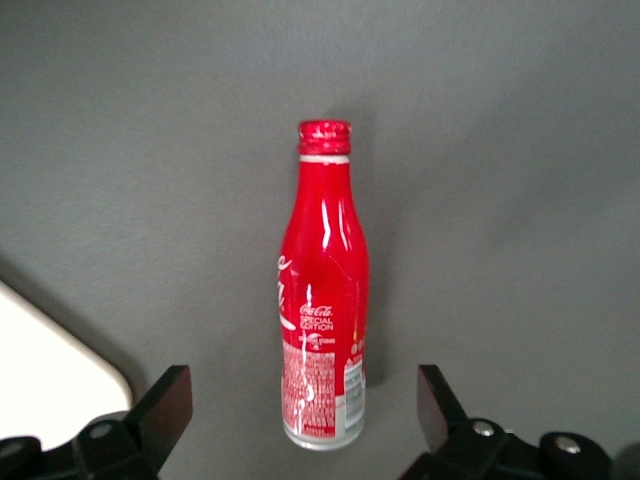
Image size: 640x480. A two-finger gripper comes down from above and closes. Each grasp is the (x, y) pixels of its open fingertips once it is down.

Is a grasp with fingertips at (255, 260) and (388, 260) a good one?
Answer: Yes

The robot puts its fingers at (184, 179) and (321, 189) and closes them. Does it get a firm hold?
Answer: No

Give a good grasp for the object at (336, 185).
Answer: [[259, 286], [383, 285]]

